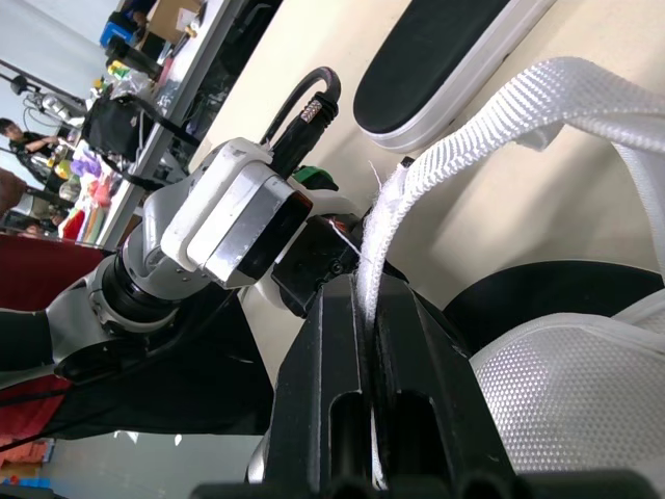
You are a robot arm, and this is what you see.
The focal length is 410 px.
I need to know if the white webbing strap at (x=489, y=126) is closer than 40 millimetres to the camera. Answer: no
What's the as-the-crow-flies distance from the point at (x=311, y=141) to the white webbing strap at (x=489, y=126)? Give it in mm. Answer: 89 millimetres
the depth at the point at (x=292, y=252)? Give it in mm. Answer: 175 millimetres
What's the camera's distance to the point at (x=360, y=332)? Give it in mm. Answer: 72 millimetres
Distance of the point at (x=360, y=332) relative to the point at (x=19, y=368)? Give it in mm. Answer: 306 millimetres
Would you say the point at (x=87, y=286) sits under 650 millimetres away from the camera? Answer: yes
